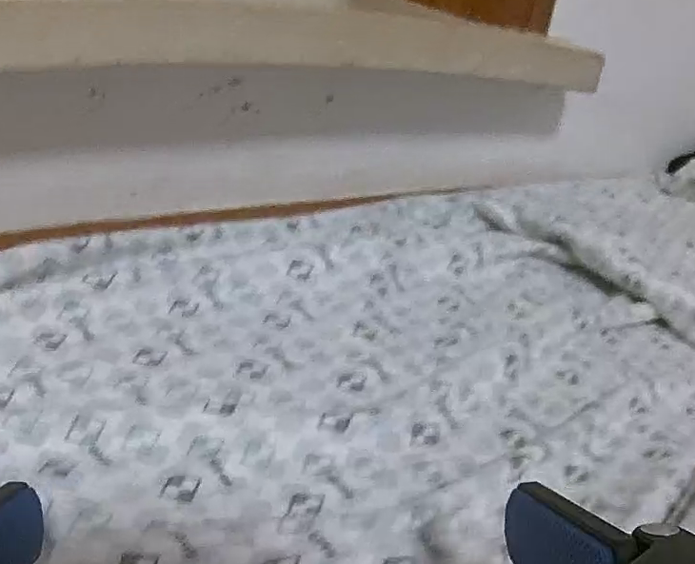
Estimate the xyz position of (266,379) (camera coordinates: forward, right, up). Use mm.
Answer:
(229, -26, -32)

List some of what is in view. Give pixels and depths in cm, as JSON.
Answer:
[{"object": "shirt", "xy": [223, 390], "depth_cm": 21.9}]

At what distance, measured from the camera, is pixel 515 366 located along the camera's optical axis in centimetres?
26.6

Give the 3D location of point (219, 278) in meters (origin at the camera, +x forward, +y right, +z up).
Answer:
(0.277, -0.050, 0.002)

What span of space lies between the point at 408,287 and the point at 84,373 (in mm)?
145

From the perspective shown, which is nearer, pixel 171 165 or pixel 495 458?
pixel 495 458

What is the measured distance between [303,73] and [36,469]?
0.818 ft

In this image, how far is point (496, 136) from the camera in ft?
1.554

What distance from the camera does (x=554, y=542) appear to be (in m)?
0.113

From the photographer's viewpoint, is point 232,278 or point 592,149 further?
point 592,149

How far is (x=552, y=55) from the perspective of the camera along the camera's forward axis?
1.346 feet

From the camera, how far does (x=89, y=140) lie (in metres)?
0.301

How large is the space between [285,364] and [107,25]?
0.140m

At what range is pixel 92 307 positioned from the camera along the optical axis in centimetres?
23.8

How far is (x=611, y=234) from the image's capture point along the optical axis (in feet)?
1.355

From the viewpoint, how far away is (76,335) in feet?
0.735

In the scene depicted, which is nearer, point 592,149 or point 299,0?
point 299,0

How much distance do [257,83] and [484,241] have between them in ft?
0.458
